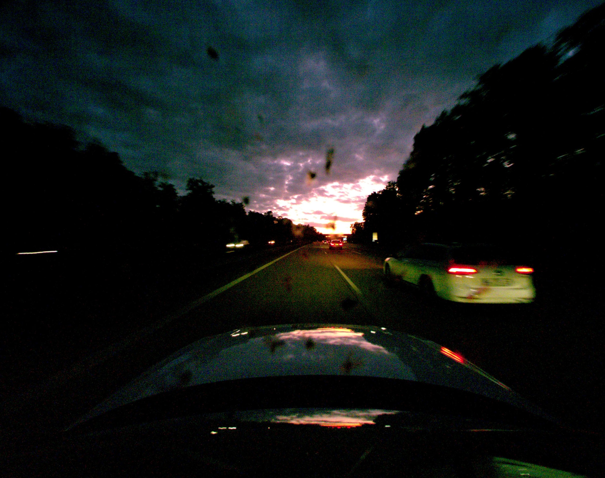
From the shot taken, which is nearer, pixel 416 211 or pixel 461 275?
pixel 461 275

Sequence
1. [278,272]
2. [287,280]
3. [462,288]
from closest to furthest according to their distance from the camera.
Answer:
[462,288] → [287,280] → [278,272]

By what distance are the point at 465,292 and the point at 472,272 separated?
38 cm

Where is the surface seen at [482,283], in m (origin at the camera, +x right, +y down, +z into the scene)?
(2.84, 0.74, 3.65)

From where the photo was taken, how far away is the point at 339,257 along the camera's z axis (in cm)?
1885

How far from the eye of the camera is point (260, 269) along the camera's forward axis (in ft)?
37.6

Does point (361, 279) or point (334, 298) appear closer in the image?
point (334, 298)

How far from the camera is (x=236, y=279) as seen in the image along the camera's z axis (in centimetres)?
863

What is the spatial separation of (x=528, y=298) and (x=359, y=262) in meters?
11.6

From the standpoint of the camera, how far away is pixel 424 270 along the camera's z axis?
213 inches

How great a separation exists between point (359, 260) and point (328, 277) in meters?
7.59

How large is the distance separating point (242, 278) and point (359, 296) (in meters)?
4.87

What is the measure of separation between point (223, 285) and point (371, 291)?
15.4ft

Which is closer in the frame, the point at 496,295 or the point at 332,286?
the point at 496,295

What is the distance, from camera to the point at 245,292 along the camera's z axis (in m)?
6.52

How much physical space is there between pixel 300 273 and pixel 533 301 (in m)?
7.70

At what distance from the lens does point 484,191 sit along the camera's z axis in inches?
1833

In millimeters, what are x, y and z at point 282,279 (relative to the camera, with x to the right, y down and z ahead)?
(-946, 1566, 8686)

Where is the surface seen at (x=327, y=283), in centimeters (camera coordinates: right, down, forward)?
(73, 155, 783)

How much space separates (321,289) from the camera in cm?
679

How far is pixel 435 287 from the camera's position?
16.3 feet

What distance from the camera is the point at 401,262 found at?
6924 mm

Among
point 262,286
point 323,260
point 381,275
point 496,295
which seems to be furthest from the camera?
point 323,260
